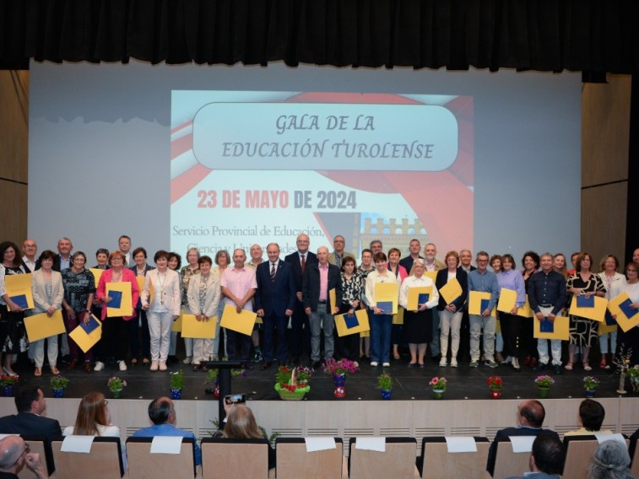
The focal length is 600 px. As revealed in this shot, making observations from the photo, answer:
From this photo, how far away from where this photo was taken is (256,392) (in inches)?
217

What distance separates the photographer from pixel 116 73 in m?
7.83

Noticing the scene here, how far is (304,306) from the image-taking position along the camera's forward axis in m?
6.59

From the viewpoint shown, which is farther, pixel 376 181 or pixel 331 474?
pixel 376 181

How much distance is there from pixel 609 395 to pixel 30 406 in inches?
191

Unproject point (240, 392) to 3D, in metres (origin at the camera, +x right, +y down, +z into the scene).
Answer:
(-0.73, 1.41, 5.52)

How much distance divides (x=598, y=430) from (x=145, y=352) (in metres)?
4.83

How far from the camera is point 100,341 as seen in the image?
6.47 metres

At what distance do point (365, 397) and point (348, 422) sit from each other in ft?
1.50

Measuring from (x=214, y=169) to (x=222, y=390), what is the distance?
3.86m

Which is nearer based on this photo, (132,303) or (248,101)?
(132,303)

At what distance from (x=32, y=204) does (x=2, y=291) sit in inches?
88.8

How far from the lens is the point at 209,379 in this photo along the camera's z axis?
551 cm

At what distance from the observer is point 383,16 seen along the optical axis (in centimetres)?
704

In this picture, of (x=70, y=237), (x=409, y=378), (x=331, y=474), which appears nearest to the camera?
(x=331, y=474)

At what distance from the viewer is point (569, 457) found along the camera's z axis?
3215 millimetres

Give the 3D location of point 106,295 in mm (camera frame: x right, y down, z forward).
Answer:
(-2214, 584, 6212)

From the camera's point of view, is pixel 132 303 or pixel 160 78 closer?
pixel 132 303

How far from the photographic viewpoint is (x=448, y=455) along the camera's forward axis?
10.6ft

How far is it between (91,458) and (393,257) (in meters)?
4.33

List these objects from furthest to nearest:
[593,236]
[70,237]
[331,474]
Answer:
1. [593,236]
2. [70,237]
3. [331,474]

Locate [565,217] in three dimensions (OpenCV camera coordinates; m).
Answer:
(3.30, -0.29, 8.15)

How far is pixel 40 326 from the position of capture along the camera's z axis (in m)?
5.90
